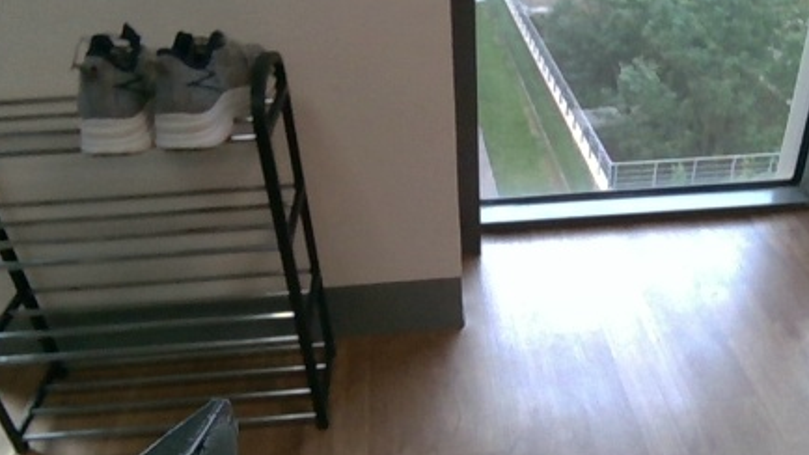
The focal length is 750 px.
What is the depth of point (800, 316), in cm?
135.2
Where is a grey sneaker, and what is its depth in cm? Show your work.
Location: (118, 66)
Opposite edges: (115, 38), (115, 153)
Size in pixels = 153 - 38 = 115 px
True size ≈ 13.3 cm
Distance from the camera = focal length · true size / size in pixels = 750 · 13.3 / 115 = 86.7 cm
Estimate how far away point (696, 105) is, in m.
1.48
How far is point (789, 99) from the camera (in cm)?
149.6
